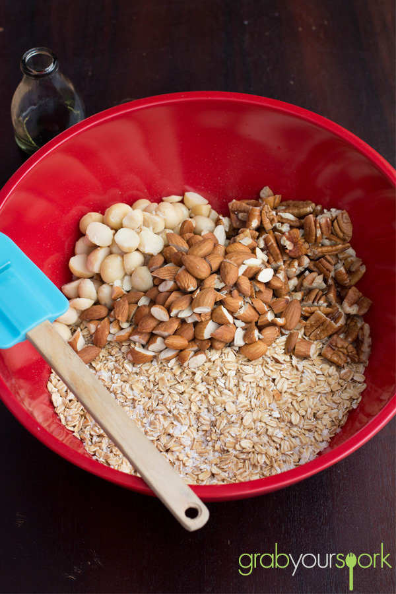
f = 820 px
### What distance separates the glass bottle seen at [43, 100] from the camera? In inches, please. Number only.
29.0

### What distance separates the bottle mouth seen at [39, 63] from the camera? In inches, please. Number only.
28.6

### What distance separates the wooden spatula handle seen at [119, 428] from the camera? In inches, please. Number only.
22.6

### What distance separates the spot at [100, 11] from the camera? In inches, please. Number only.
34.4

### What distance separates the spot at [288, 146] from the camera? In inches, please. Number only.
28.6

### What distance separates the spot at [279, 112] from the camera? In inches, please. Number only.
27.7

